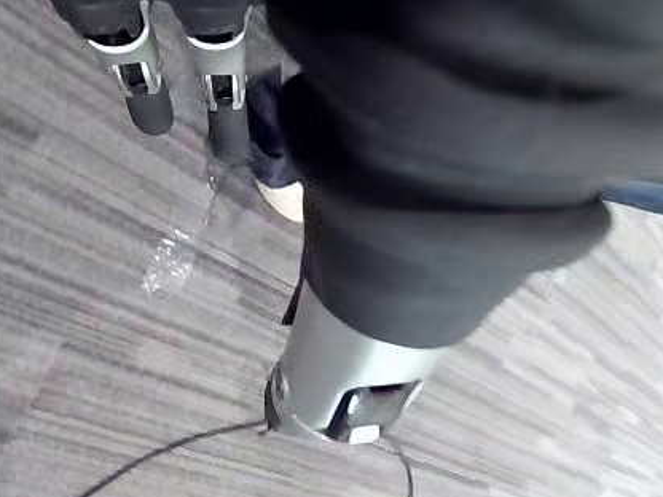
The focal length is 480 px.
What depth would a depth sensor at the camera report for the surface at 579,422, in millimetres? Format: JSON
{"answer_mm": 1322}

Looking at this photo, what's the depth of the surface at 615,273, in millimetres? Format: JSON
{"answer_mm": 1369}

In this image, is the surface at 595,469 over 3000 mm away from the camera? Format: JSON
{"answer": false}

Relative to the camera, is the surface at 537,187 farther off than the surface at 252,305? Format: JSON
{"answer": false}

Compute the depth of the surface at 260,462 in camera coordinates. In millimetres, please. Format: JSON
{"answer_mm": 742}

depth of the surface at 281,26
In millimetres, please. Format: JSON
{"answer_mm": 72}

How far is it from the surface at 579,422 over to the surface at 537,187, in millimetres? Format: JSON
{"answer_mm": 1450}

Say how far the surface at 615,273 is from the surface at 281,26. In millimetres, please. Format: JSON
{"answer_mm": 1504}

